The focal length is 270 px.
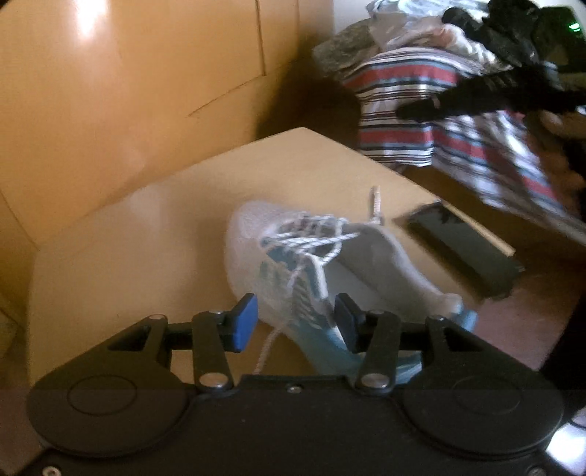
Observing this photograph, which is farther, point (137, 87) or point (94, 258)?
point (137, 87)

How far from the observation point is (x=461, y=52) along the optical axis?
0.43m

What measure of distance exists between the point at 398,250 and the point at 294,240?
0.08 m

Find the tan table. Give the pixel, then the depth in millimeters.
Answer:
(128, 256), 334 millimeters

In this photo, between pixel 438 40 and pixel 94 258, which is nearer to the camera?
pixel 94 258

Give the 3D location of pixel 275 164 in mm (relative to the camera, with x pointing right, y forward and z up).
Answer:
(-34, 480, 129)

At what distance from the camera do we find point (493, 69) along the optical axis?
42.1 cm

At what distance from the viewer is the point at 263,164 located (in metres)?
0.48

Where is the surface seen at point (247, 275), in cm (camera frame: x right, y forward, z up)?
(-4.3, 24.5, -3.6)

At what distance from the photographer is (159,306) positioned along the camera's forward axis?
277 millimetres

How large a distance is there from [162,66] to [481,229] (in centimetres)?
62.8

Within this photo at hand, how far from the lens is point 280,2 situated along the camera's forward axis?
733mm

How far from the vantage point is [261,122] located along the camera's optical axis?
85.7 centimetres

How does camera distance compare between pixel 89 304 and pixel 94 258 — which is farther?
pixel 94 258

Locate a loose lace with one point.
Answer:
(269, 347)

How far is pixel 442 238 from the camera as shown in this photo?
31.6 centimetres

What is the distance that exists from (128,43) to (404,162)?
64.5 centimetres

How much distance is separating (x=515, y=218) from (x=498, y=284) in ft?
2.06

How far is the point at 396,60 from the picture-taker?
0.50 meters
